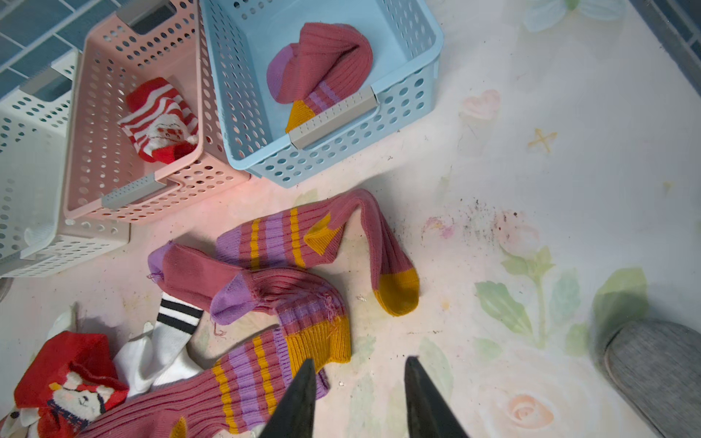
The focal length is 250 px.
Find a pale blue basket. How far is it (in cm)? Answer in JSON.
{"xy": [249, 28], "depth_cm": 38.5}
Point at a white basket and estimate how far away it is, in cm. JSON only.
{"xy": [76, 242], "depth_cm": 32.8}
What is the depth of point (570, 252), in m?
0.214
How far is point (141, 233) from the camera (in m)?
0.380
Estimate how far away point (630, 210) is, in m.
0.209
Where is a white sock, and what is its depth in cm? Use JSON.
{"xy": [147, 356], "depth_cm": 29.1}
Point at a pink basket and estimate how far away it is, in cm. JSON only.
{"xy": [166, 52], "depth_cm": 42.0}
